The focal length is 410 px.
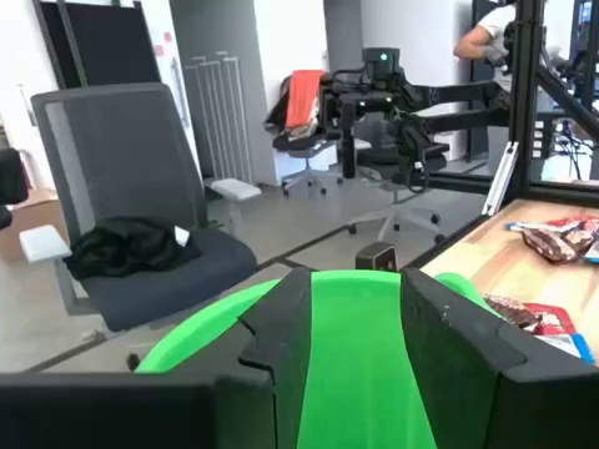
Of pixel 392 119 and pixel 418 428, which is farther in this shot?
pixel 392 119

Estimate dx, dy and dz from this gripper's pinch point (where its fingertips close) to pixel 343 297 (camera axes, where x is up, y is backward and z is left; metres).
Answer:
(-0.025, -0.130, -0.008)

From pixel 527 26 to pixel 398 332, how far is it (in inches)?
25.92

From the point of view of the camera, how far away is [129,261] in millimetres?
1133

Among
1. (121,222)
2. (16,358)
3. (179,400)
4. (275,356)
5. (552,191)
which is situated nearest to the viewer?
(179,400)

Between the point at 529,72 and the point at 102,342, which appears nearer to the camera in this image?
the point at 529,72

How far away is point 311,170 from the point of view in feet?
13.140

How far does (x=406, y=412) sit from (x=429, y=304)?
18.0 cm

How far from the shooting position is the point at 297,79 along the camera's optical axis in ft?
11.198

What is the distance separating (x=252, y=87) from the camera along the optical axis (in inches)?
146.69

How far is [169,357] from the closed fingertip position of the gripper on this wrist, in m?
0.146

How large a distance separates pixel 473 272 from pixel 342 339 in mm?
325

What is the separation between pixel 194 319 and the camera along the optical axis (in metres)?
0.231

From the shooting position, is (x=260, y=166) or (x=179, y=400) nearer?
(x=179, y=400)

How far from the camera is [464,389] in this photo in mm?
67

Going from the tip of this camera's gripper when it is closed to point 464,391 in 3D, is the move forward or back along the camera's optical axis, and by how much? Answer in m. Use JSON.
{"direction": "back", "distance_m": 0.042}

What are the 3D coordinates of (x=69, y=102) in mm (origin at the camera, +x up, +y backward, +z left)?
(328, -1125, 617)

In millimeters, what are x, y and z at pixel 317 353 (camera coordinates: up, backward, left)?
(-77, -244, -11)

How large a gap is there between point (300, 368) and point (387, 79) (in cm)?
90.3

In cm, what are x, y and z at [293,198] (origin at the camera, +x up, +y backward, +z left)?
(22.9, -361.8, 4.2)

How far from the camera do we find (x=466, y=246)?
0.572 meters

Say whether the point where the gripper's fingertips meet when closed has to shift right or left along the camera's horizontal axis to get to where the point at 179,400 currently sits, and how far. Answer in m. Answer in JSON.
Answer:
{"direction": "left", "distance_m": 0.028}

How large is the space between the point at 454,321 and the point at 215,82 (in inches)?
165.46

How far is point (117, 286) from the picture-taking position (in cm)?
109.5

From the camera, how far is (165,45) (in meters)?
3.208

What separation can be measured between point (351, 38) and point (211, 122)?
1.603 meters

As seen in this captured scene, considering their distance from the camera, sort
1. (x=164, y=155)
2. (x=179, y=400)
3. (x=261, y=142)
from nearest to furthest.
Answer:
(x=179, y=400), (x=164, y=155), (x=261, y=142)
